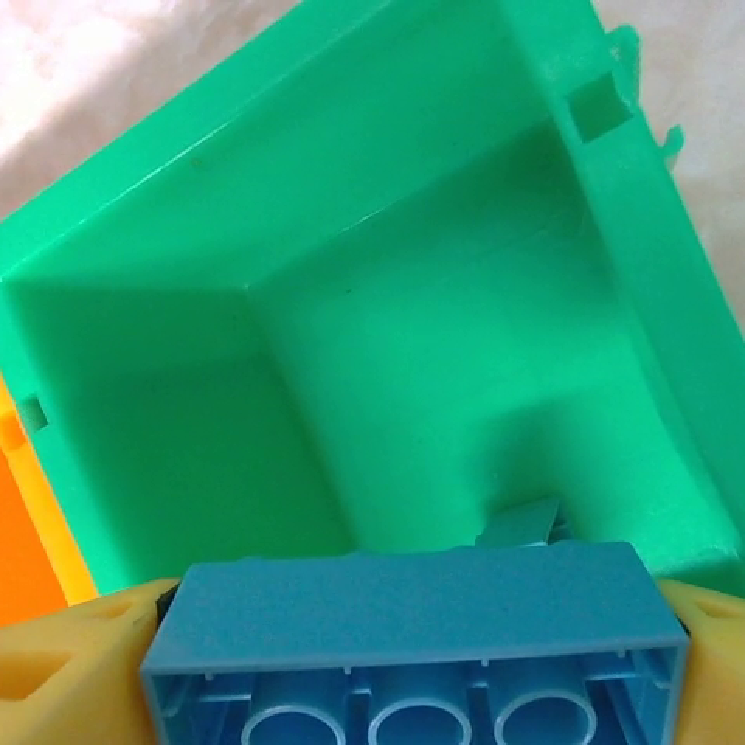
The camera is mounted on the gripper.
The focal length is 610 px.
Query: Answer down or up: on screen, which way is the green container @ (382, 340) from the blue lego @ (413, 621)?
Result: up
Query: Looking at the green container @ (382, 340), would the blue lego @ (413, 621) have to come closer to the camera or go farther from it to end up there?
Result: farther
